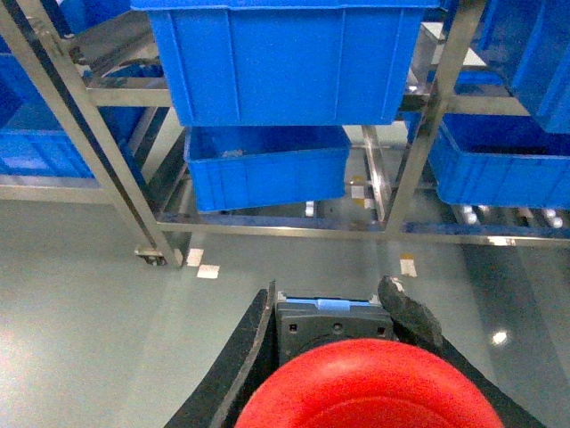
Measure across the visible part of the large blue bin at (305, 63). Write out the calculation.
Actual span ~ 32.2 cm
Edge pixels: (162, 63), (410, 63)
Apparent span = 410 - 162 = 248 px
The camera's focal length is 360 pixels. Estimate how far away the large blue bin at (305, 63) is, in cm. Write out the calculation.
Depth = focal length * actual span / apparent span = 360 * 32.2 / 248 = 46.7 cm
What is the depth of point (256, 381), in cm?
6.9
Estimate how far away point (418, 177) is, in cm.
79.7
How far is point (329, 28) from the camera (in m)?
0.430
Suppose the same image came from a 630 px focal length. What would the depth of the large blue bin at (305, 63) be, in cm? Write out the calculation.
Depth = focal length * actual span / apparent span = 630 * 32.2 / 248 = 81.8 cm
